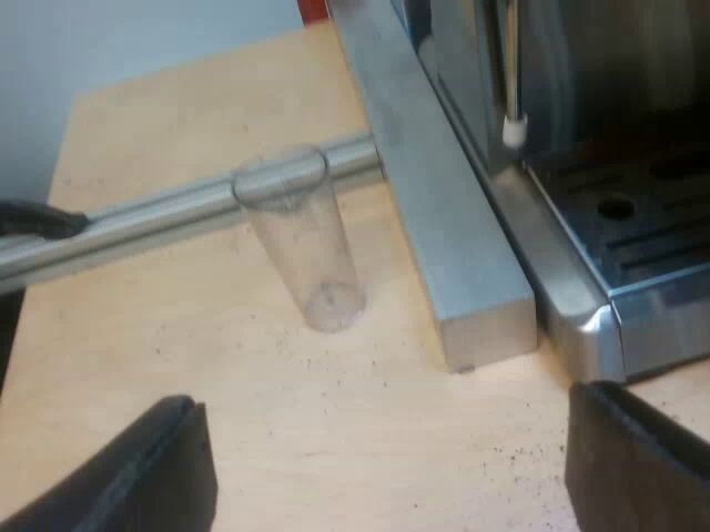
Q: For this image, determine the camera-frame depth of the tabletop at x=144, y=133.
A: 0.637 metres.
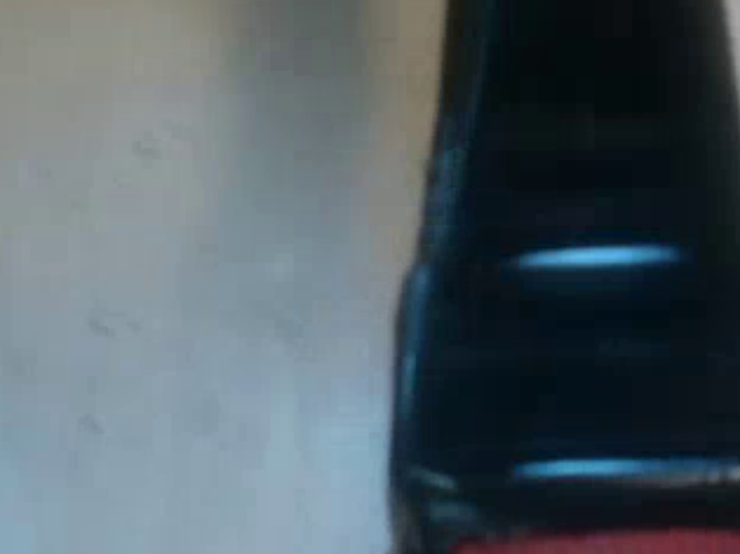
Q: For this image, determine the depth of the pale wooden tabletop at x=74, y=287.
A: 0.265 metres.
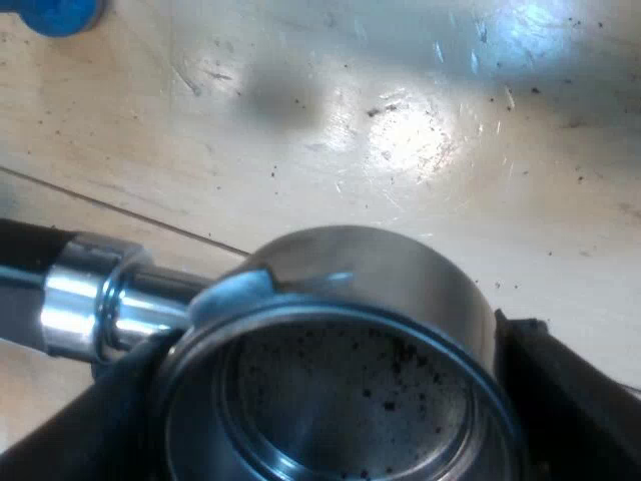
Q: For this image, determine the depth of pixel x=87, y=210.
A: 0.320 metres.
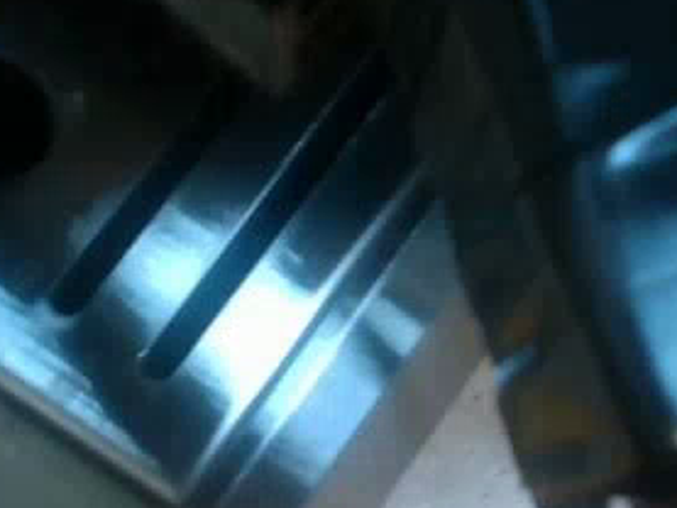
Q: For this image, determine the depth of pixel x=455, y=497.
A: 0.263 metres.
